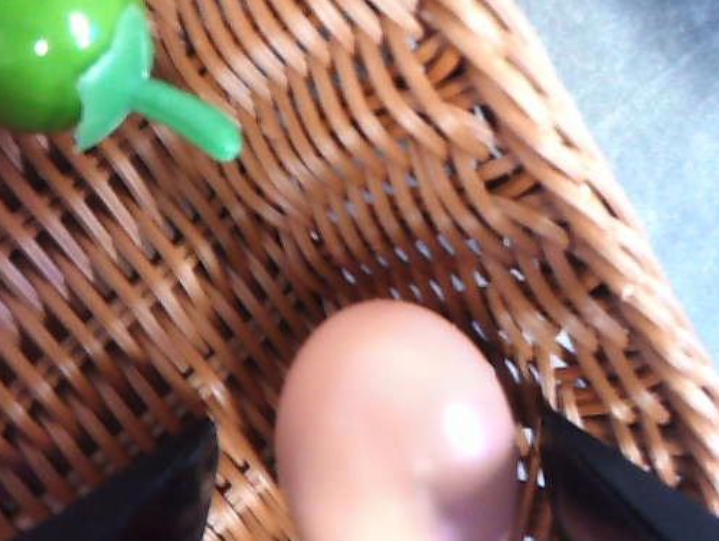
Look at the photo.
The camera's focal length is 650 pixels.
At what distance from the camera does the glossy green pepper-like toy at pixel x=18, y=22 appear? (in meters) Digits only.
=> 0.087
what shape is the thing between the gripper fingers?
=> rounded, egg-like
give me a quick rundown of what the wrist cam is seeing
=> The camera looks down into a brown woven wicker basket. A smooth pinkish-brown object sits between two dark gripper fingers at the bottom, and a glossy green item with a lighter green stem is at the top left. A grey-blue surface shows outside the basket at the top right.
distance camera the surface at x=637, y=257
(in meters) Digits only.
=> 0.103
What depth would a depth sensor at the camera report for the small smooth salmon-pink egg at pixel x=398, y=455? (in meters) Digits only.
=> 0.107
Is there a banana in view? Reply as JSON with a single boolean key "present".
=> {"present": false}
